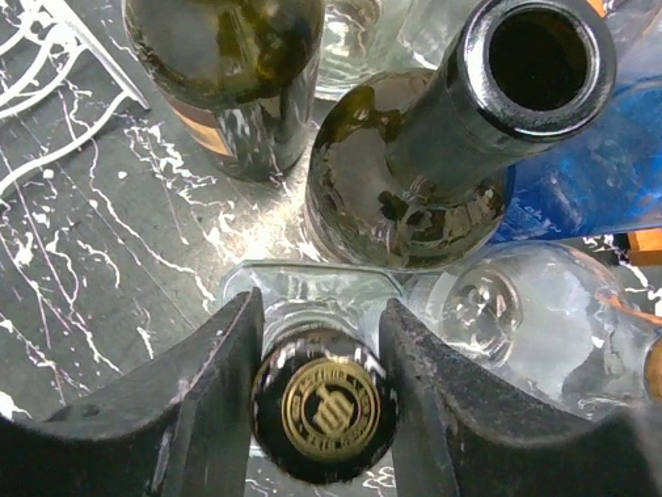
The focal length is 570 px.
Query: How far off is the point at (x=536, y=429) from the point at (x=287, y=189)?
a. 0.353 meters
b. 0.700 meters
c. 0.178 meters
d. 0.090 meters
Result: a. 0.353 meters
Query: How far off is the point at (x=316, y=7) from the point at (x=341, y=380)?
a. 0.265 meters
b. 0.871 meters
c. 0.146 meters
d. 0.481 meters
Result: c. 0.146 meters
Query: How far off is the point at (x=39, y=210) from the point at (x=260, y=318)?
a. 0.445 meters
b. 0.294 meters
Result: b. 0.294 meters
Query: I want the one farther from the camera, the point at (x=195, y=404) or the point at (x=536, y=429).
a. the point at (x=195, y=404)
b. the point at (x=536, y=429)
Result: a. the point at (x=195, y=404)
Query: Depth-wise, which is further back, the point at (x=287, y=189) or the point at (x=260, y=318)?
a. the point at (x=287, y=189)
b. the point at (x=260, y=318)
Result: a. the point at (x=287, y=189)
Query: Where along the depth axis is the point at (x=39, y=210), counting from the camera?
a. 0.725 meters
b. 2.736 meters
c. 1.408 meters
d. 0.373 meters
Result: d. 0.373 meters
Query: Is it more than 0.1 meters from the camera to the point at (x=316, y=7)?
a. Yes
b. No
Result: a. Yes
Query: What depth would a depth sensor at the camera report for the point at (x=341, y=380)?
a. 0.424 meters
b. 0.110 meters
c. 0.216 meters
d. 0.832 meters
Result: b. 0.110 meters
